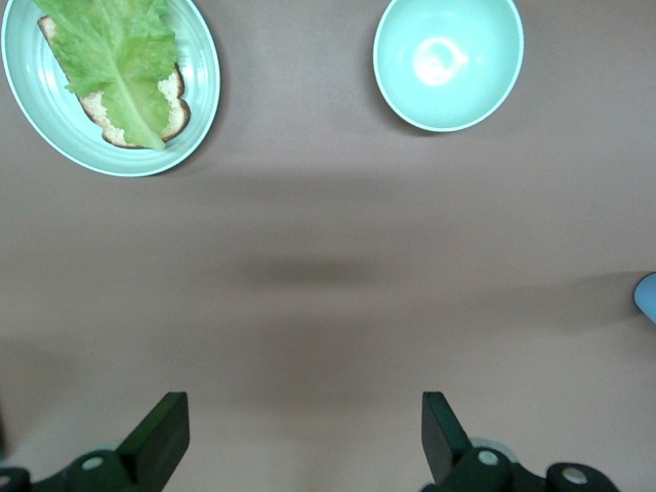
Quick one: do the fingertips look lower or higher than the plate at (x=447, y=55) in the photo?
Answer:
lower
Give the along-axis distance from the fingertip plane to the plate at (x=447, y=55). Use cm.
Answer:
25.3
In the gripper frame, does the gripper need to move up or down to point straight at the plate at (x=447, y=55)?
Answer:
up
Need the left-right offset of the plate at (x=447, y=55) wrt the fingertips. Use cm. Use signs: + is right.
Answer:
12.6
